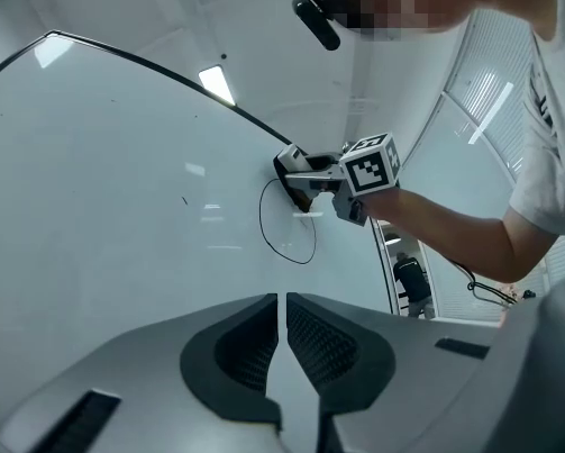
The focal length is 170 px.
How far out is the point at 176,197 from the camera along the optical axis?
0.194 metres

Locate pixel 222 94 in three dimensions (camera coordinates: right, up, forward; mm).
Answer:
(-484, 1058, 1103)

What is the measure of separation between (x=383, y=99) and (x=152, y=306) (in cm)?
237.8

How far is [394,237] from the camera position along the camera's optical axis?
2305 millimetres

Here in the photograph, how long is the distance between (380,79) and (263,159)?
2.158m

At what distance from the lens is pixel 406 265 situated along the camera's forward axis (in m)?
2.028

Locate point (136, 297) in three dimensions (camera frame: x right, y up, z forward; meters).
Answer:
(-0.143, -0.072, 0.131)

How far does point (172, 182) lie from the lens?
194mm

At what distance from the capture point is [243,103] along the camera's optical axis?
1.694 m

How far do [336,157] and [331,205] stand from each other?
0.195 m

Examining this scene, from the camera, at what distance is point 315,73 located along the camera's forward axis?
1442 millimetres

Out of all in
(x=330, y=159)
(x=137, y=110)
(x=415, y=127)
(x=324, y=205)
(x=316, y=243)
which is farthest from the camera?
(x=415, y=127)

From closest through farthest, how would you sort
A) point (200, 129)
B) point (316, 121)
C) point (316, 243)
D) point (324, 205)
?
point (200, 129) → point (316, 243) → point (324, 205) → point (316, 121)

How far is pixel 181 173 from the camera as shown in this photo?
0.206m

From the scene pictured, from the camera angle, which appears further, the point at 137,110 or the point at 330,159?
the point at 330,159

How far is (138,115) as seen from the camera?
17.3cm

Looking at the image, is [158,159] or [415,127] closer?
[158,159]

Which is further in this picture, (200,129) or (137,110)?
(200,129)

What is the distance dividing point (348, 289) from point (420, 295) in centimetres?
245.2

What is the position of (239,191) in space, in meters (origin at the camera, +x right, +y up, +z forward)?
(-0.070, 0.057, 0.270)

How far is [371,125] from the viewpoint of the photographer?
1.903 meters

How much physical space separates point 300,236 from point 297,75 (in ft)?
6.591

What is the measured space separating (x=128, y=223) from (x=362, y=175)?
0.999ft
